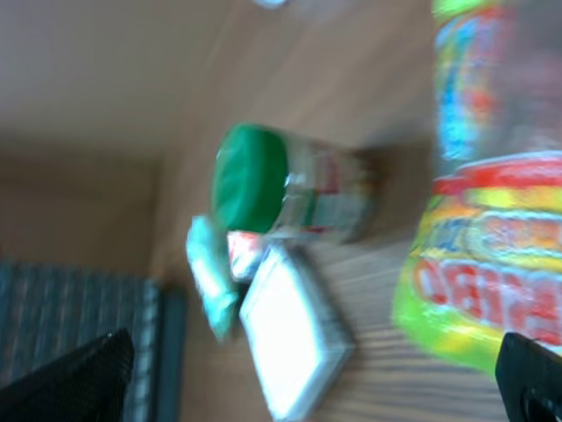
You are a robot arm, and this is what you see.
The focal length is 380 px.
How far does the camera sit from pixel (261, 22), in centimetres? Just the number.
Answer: 48.8
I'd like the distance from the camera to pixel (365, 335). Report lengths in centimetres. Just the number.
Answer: 23.2
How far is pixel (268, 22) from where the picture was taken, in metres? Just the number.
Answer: 0.466
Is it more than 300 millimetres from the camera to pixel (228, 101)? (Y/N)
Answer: Y
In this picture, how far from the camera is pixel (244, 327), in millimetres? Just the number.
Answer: 399
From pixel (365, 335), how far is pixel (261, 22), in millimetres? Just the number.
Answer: 416
